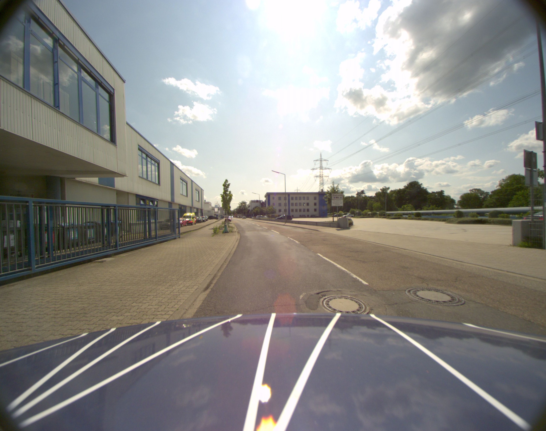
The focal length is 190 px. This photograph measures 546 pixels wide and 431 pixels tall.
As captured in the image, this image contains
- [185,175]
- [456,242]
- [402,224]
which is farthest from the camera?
[185,175]

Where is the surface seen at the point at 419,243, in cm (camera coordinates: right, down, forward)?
(668, 120, 883)

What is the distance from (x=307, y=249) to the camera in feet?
28.5

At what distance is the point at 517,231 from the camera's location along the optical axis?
6849mm

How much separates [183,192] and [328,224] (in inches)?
1226

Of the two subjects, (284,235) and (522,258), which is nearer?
(522,258)

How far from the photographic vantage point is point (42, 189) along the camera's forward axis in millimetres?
11424

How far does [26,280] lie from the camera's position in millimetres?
4726

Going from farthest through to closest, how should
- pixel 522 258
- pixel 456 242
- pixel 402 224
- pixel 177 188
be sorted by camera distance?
pixel 177 188
pixel 402 224
pixel 456 242
pixel 522 258

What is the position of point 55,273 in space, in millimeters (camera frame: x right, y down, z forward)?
(-6271, 1604, 5506)

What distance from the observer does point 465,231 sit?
42.1 feet

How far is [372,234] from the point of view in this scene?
12.4m

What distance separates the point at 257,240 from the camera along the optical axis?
41.9 ft

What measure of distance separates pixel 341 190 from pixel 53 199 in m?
22.9

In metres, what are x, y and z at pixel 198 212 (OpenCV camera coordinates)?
(-22.16, -1.39, 56.17)

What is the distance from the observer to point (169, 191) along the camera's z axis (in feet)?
97.4

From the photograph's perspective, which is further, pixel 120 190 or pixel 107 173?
pixel 120 190

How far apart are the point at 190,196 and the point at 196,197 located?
7.46m

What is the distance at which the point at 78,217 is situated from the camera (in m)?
6.40

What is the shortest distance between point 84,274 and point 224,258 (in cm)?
412

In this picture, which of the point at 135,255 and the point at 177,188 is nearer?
the point at 135,255

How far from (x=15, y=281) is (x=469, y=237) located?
56.7ft

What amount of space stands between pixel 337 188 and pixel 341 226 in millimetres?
5494
